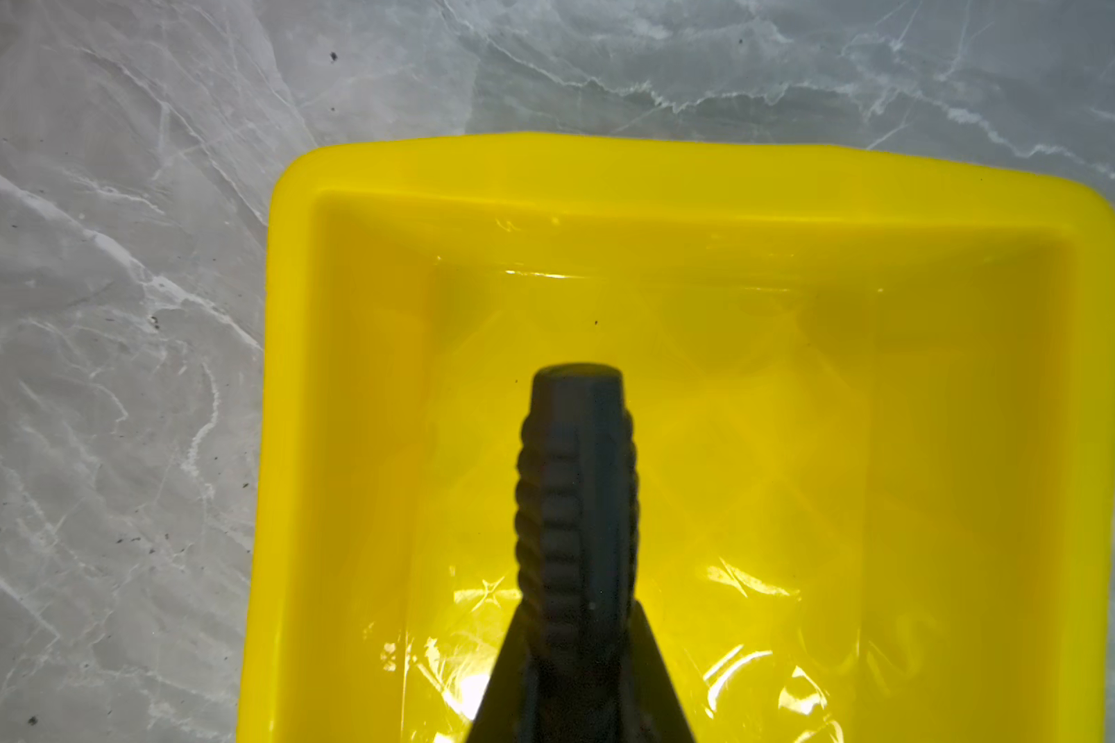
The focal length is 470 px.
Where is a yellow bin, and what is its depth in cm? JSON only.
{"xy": [856, 317], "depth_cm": 15.9}
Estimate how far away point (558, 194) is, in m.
0.100
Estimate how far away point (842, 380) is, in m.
0.160
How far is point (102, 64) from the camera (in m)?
0.191
